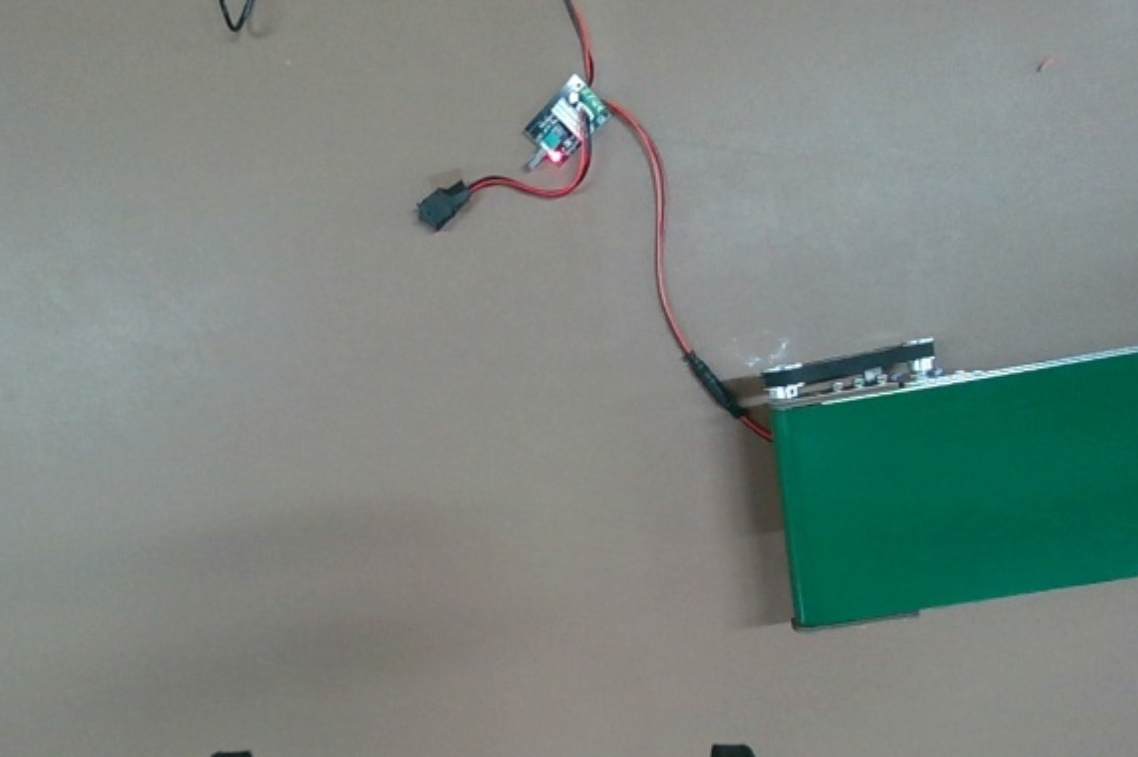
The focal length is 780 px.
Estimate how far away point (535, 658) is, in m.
0.597
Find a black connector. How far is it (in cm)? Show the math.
Pixel: (443, 202)
Endpoints: (423, 222), (462, 182)
Size in pixels = √((462 − 423)² + (222 − 182)²) = 56 px
Actual size ≈ 3.8 cm
Distance = focal length × actual size / size in pixels = 780 × 3.8 / 56 = 52.9 cm
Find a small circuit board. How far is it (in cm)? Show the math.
Pixel: (555, 128)
Endpoints: (534, 153), (594, 94)
Size in pixels = √((594 − 534)² + (153 − 94)²) = 84 px
Actual size ≈ 5.5 cm
Distance = focal length × actual size / size in pixels = 780 × 5.5 / 84 = 51.1 cm
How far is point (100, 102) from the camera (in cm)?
53.7
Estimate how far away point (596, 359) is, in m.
0.558
